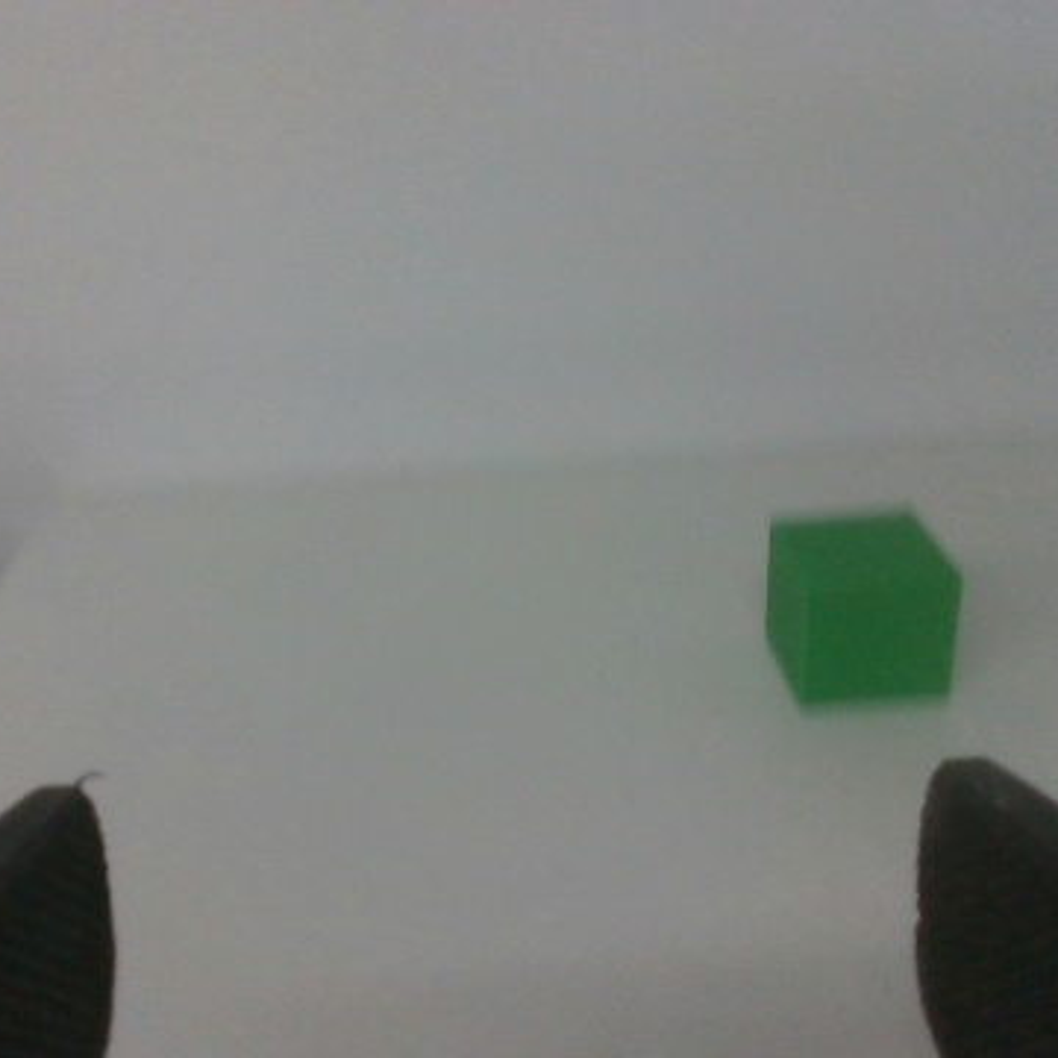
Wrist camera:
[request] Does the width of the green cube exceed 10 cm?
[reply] No.
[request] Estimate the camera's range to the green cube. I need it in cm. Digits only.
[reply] 44.0
